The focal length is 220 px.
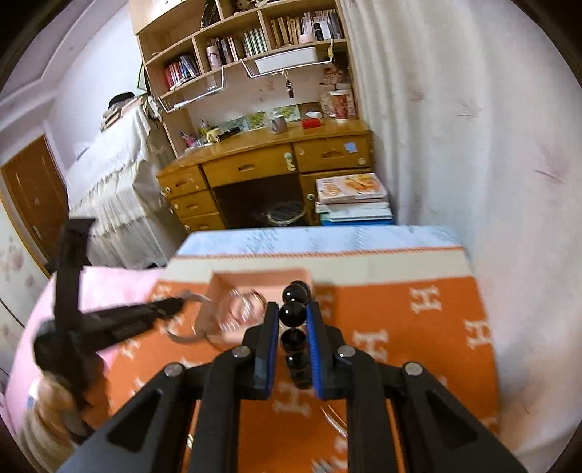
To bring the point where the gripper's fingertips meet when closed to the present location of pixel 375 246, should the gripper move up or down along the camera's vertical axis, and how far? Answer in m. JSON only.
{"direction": "up", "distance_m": 0.045}

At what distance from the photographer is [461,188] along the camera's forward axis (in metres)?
0.34

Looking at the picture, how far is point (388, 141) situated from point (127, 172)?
1.47m

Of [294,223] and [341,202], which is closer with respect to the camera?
[341,202]

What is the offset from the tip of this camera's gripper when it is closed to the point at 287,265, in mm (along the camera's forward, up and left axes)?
(288, 9, 10)

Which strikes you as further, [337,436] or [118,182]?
[118,182]

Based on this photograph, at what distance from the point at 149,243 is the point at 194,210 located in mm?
498

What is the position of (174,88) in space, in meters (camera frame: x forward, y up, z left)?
(0.942, 0.988, 0.716)

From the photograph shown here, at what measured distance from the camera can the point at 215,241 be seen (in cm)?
53.6

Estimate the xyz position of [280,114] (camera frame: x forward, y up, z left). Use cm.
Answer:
(126.9, 89.9, 7.3)

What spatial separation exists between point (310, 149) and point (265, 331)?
0.96 meters

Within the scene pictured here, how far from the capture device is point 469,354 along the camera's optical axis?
0.21 m

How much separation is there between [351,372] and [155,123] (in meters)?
1.62

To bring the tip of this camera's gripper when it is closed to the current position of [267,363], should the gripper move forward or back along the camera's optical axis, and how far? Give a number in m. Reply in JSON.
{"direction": "back", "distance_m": 0.053}

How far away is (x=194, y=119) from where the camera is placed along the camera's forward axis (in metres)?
1.32

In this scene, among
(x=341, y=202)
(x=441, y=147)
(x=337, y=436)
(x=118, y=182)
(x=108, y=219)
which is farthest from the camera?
(x=108, y=219)

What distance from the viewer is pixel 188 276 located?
0.46 meters

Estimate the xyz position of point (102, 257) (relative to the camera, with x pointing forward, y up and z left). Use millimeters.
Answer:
(1561, -70, 1818)

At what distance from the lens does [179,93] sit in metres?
1.12

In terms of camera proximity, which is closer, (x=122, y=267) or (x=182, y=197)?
(x=182, y=197)

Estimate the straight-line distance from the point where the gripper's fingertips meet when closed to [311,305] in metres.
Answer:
0.02

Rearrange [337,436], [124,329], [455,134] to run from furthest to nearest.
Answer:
[455,134]
[337,436]
[124,329]

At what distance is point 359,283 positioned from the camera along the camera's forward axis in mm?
349

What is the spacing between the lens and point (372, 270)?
36.1 cm

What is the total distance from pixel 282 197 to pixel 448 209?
1175 millimetres

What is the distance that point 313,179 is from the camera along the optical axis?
39.67 inches

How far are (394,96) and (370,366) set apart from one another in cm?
67.7
